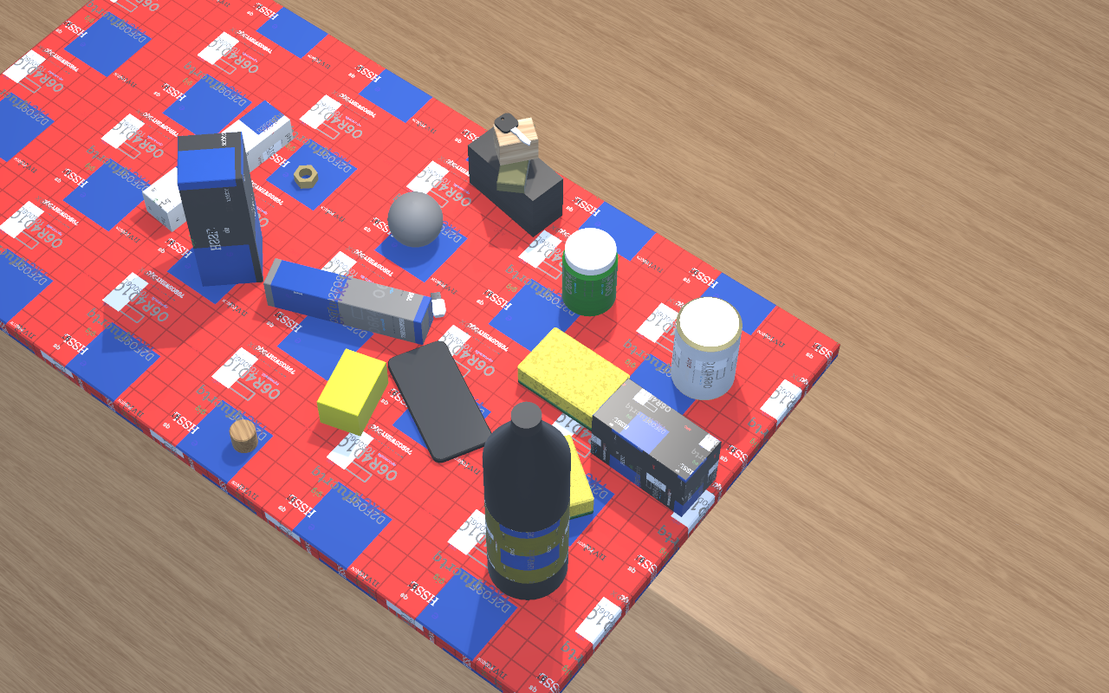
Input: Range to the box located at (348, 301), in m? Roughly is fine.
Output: Maybe 2.3 metres.
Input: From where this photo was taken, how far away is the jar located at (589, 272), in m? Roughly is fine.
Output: Close to 2.2 metres.
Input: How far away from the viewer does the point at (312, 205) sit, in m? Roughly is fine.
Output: Somewhere near 2.4 metres.
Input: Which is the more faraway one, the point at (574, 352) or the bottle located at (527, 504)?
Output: The more distant is the point at (574, 352).
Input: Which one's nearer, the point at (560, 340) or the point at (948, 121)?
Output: Going with the point at (560, 340).
